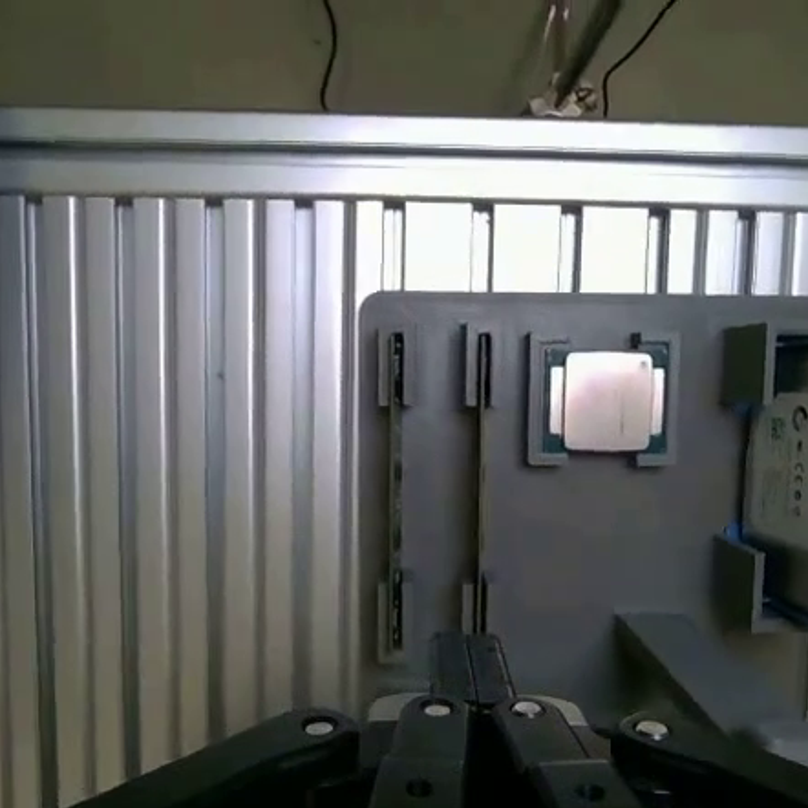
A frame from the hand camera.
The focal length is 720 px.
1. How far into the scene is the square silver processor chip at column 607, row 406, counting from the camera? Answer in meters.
Its depth is about 0.307 m.
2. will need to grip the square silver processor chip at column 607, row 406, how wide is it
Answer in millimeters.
Around 39 mm across.
